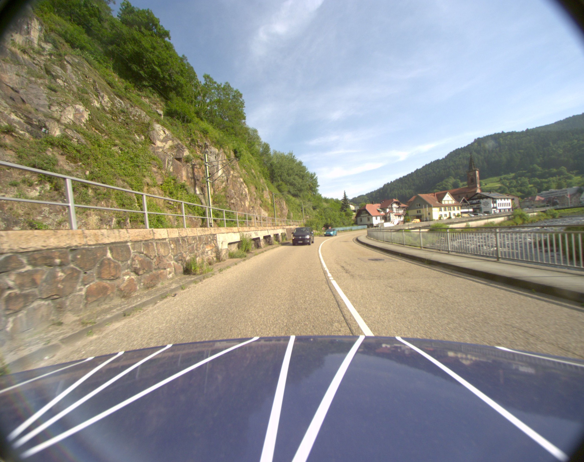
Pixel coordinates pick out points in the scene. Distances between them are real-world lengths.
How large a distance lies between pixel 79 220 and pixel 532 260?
720 inches

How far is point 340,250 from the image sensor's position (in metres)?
16.5

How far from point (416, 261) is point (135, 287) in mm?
10717

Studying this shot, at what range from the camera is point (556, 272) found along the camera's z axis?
5426mm

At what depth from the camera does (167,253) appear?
6.51 meters

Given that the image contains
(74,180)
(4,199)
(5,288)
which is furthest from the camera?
(74,180)

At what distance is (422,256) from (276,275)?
307 inches

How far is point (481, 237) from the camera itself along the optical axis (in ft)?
25.1

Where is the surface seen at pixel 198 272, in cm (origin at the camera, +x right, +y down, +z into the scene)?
(-342, 140, 744)

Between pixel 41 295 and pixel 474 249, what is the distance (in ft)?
39.2

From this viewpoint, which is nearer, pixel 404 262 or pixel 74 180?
pixel 404 262

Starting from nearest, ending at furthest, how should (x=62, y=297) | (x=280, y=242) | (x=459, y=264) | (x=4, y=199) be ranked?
1. (x=62, y=297)
2. (x=459, y=264)
3. (x=4, y=199)
4. (x=280, y=242)

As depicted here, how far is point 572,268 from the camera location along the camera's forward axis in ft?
16.7

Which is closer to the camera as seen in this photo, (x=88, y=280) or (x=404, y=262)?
(x=88, y=280)

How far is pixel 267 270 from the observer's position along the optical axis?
8885 millimetres

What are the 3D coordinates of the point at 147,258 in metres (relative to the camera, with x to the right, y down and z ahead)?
(-4.01, 0.69, 5.62)

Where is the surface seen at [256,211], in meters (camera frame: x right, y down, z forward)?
(-6.53, -3.76, 36.36)

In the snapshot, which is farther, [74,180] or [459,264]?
[74,180]

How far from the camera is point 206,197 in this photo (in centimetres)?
2273

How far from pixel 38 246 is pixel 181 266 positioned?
3956mm

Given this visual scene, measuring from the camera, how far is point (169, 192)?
1911cm

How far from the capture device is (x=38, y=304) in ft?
10.4

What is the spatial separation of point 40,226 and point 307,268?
1160 centimetres
